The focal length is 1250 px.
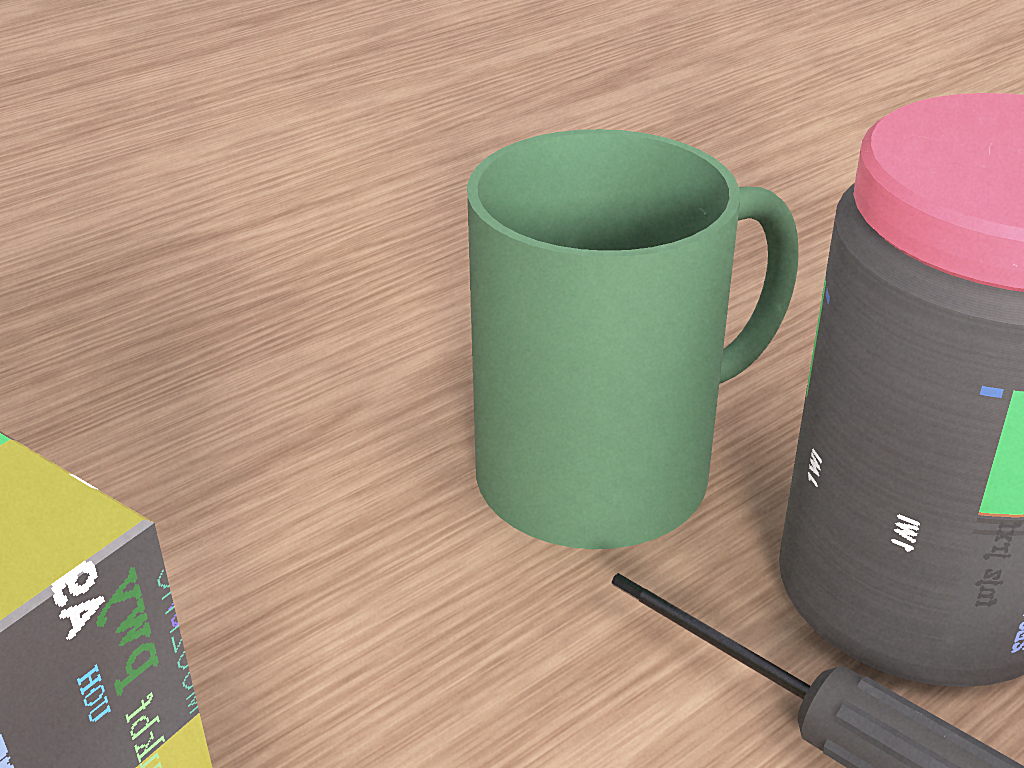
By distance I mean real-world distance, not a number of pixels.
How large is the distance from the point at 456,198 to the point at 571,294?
24.9cm

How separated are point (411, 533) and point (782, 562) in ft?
0.372

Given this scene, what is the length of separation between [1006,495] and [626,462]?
11.0 centimetres

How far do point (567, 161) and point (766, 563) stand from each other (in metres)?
0.137

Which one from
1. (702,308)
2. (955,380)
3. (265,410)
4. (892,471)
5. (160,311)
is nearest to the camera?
(955,380)

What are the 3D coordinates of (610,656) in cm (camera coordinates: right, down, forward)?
(2.8, 7.6, 35.1)

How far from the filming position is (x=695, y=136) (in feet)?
2.039

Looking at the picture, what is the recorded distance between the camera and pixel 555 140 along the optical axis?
0.383 metres

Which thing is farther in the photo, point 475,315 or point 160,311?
point 160,311

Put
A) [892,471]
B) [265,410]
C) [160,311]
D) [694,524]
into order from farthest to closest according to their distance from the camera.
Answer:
[160,311] → [265,410] → [694,524] → [892,471]

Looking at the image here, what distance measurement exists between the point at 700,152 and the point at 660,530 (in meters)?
0.116

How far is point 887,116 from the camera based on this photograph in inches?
12.02

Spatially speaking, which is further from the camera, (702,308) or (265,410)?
(265,410)

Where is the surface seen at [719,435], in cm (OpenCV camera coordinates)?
(7.1, 1.8, 43.0)

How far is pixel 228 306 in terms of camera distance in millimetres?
498

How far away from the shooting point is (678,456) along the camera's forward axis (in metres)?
0.374

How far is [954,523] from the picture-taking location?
30.2 centimetres

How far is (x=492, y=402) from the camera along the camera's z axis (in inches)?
14.71

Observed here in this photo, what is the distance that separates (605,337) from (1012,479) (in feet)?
0.356

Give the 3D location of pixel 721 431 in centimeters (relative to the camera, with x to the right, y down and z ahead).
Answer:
(7.2, 1.6, 43.2)

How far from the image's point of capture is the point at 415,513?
0.399 meters

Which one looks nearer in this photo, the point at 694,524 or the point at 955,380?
the point at 955,380

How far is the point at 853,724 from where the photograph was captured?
12.07 inches
